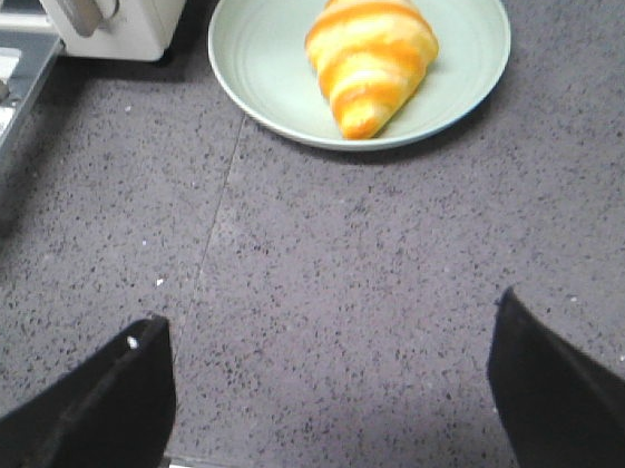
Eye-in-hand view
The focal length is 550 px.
**Any idea how wide the bread @ (371, 45) is (centimeters)? Use a full sentence.**
For the bread @ (371, 45), the width is 7.4 cm.

